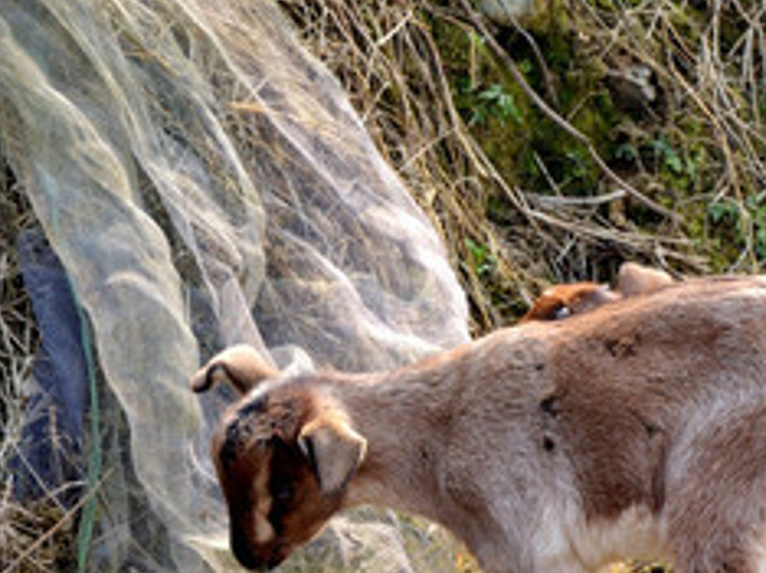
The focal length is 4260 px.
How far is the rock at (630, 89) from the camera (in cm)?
1483.6
